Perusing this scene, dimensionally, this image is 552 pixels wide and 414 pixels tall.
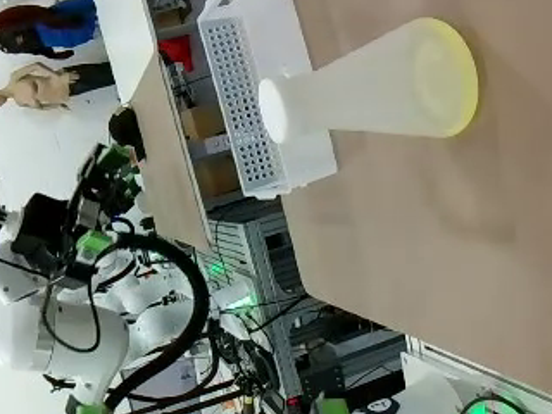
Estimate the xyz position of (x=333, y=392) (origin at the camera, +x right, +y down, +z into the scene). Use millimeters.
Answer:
(202, 611, 2025)

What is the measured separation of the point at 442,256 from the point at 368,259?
180mm

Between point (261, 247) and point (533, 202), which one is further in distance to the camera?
point (261, 247)

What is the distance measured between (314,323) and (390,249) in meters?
1.603

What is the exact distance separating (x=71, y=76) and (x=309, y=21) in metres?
3.690

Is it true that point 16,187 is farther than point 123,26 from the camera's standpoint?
Yes

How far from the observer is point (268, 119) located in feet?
1.586

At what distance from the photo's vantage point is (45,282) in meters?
0.659

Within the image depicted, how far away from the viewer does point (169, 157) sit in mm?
1945

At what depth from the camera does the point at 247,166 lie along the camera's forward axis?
3.164 ft

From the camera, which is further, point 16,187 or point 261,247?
point 16,187

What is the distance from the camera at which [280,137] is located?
0.477 metres

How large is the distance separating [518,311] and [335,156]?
347 millimetres

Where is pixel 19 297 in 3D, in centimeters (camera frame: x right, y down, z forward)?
(-28.2, 9.7, 64.7)

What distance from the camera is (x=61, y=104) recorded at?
160.31 inches

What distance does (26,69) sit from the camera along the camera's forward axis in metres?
3.968

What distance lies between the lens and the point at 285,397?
194.5cm

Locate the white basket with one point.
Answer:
(264,75)
